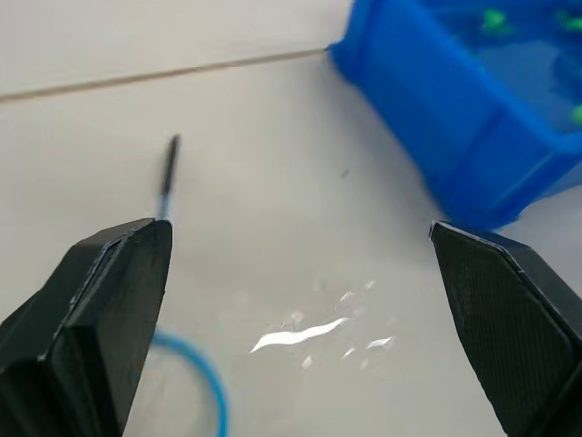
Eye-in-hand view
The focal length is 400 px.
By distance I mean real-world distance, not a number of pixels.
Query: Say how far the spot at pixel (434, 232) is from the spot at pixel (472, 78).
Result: Roughly 0.125 m.
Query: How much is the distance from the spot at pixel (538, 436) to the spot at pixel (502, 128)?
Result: I'd say 0.158 m.
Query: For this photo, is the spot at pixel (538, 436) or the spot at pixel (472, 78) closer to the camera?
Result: The spot at pixel (538, 436), by the look of it.
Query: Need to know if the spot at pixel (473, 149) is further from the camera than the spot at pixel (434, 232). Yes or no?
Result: Yes.
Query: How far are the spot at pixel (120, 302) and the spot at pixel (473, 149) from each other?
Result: Close to 0.191 m.
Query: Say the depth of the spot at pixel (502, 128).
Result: It's about 0.186 m away.
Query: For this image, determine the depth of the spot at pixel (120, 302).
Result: The camera is 0.068 m from the spot at pixel (120, 302).
